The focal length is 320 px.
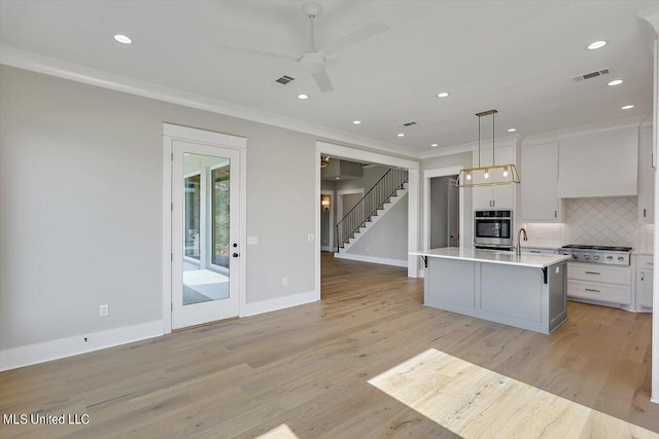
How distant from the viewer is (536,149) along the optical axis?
6117mm

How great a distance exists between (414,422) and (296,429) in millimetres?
859

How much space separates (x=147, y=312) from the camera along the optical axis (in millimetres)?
3896

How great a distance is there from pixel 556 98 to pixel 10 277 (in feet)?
21.3

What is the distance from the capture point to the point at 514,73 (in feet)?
11.5

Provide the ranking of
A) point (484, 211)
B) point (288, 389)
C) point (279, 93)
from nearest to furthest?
point (288, 389) < point (279, 93) < point (484, 211)

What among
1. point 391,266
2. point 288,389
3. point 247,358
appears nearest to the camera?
point 288,389

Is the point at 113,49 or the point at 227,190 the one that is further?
the point at 227,190

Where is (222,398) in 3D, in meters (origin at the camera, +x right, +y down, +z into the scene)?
(-0.88, 1.48, 2.64)

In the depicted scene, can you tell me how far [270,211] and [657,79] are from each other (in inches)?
174

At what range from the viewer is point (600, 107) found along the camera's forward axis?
14.9 feet

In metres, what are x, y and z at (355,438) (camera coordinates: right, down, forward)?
(0.18, 1.48, 2.16)

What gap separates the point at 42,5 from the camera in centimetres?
241

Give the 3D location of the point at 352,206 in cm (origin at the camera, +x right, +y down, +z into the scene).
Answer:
(91, -52, 1255)

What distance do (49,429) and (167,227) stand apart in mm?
2242

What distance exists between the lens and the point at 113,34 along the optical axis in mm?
2777

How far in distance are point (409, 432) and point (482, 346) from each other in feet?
6.11

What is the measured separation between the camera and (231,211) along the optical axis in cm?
459

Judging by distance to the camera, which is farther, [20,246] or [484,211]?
[484,211]

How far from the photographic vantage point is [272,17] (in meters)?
2.54

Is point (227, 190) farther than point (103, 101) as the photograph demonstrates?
Yes

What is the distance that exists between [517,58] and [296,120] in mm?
3121

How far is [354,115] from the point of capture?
16.3ft
